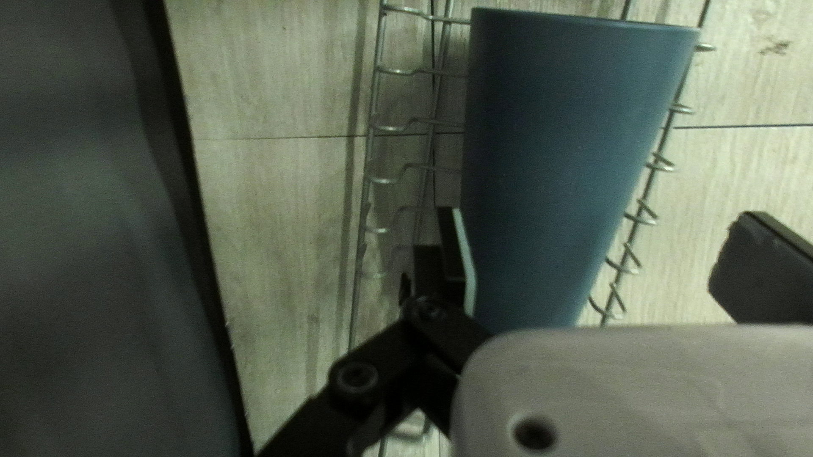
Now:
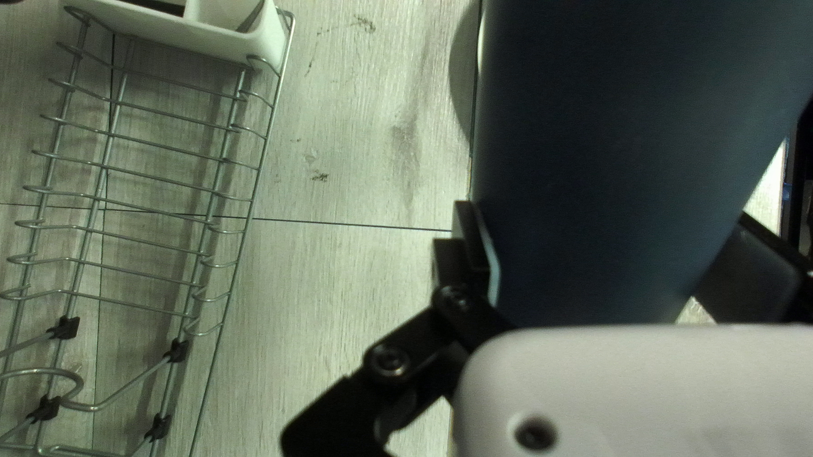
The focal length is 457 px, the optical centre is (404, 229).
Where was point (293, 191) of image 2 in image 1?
[723, 78]
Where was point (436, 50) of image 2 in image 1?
out of view
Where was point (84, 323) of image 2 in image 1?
hidden
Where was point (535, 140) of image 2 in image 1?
moved
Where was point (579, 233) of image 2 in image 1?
moved
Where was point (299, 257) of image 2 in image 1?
[721, 181]
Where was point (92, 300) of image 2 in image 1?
hidden
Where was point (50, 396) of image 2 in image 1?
hidden
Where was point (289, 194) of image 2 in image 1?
[716, 83]
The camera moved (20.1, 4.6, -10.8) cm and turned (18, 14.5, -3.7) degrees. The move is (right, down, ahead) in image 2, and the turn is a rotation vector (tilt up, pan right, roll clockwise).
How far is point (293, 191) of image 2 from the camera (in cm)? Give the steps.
In image 1: (723, 78)
Lens distortion: small
With the camera's turn undone = (723, 78) rotated by (-18, -14.5, 3.7) degrees = (568, 250)
Disparity in x = 568 − 293 = 275 px
Pixels from centre = 568 − 404 = 164 px
Depth = (focal length × move right − pixels from centre × move ahead) ÷ disparity = (457 × 20.1 − 164 × (-10.8)) ÷ 275 = (9185.7 − (-1771.2)) ÷ 275 = 10956.9 ÷ 275 = 39.8 cm
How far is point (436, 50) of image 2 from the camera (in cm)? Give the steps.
In image 1: out of view, so can't triangulate
Depth ≈ 40.5 cm
